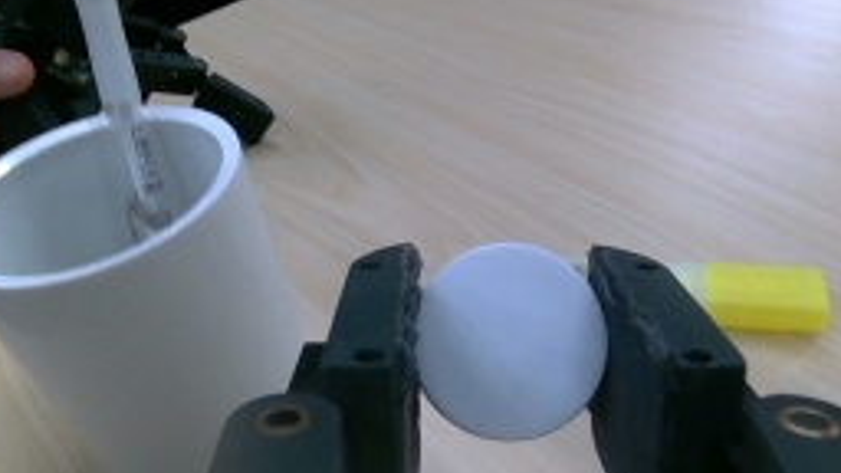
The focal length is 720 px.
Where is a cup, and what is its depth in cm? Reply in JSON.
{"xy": [146, 326], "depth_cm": 18.5}
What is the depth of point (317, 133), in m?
0.401
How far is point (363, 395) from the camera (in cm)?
7.2
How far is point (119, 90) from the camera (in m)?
0.215
